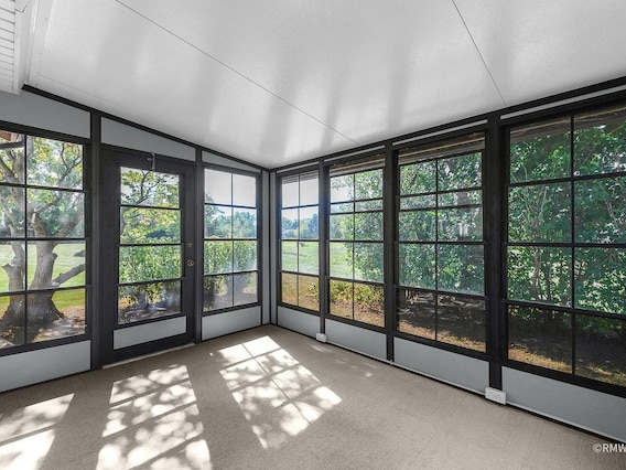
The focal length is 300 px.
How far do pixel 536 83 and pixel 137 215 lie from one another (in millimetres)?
3914

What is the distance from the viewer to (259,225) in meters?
4.67

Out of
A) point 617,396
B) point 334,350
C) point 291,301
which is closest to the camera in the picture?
point 617,396

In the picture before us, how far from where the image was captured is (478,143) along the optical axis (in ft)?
9.29

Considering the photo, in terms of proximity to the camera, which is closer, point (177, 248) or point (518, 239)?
point (518, 239)

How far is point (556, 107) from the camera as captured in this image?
2.39 m

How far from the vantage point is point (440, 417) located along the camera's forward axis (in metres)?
2.38

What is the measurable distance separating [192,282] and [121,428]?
1916 millimetres

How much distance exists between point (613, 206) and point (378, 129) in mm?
1928

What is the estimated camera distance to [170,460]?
184 centimetres

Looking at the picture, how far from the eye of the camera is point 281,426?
221cm

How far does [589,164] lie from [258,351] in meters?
3.55

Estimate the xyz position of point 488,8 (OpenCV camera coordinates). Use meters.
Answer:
(0.88, -1.14, 1.57)

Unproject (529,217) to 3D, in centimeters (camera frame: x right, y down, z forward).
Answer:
(177, -14, 257)

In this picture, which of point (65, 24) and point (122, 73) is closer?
point (65, 24)

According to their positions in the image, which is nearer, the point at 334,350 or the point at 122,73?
the point at 122,73

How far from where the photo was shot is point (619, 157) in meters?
2.22

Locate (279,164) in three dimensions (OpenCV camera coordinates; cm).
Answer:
(-53, -107, 459)

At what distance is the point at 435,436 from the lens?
85.2 inches

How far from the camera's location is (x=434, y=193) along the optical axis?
308cm

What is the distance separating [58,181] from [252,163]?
240 cm

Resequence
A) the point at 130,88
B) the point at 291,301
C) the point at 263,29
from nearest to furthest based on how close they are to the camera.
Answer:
the point at 263,29 < the point at 130,88 < the point at 291,301

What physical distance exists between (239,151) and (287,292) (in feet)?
7.17
